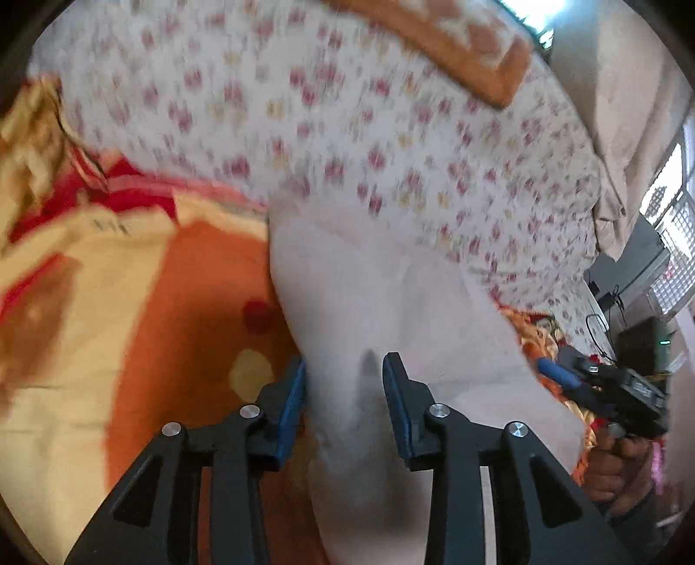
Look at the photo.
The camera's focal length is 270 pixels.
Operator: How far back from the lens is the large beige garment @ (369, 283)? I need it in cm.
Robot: 18.2 cm
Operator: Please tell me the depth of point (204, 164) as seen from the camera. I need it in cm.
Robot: 24.8 cm
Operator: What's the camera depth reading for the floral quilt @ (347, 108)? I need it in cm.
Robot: 27.6 cm
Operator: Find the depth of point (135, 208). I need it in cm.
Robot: 19.3 cm
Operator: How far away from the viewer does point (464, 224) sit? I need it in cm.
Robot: 38.3 cm
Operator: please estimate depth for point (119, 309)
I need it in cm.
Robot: 12.7 cm
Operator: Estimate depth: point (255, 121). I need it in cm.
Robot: 24.7 cm
